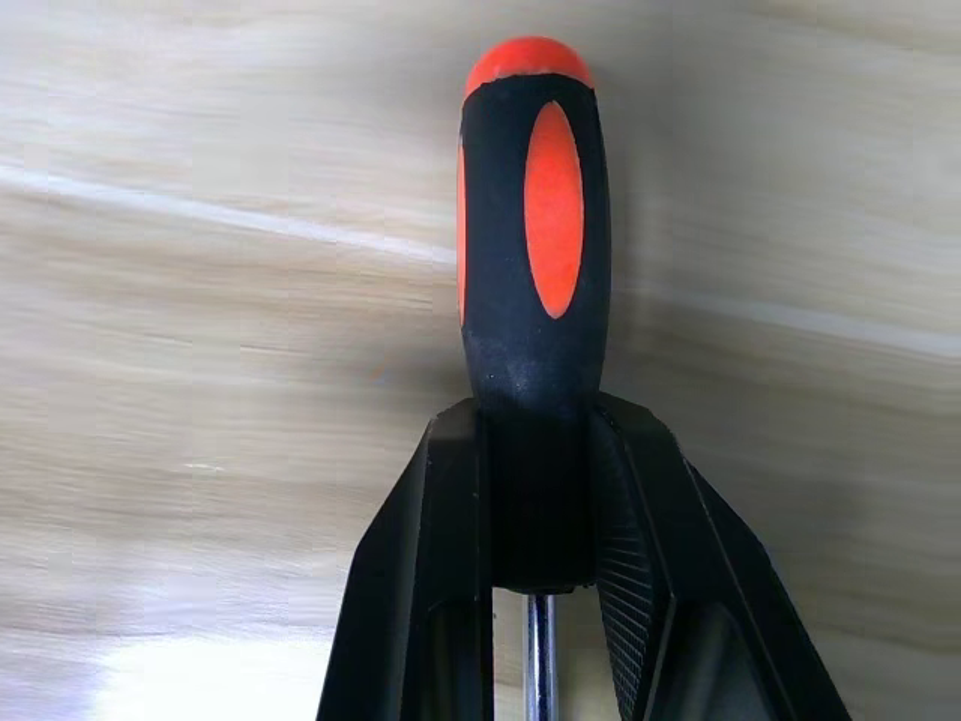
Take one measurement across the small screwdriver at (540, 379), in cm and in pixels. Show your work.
Actual size: about 1.9 cm
Opposite edges: (470, 379), (598, 379)
Size in pixels = 598 - 470 = 128 px
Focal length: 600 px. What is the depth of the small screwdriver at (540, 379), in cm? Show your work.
Depth = focal length * actual size / size in pixels = 600 * 1.9 / 128 = 8.9 cm
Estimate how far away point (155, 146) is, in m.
0.117
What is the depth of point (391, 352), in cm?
11.5
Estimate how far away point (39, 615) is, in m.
0.105
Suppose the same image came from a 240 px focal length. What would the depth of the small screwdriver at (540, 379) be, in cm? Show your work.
Depth = focal length * actual size / size in pixels = 240 * 1.9 / 128 = 3.6 cm
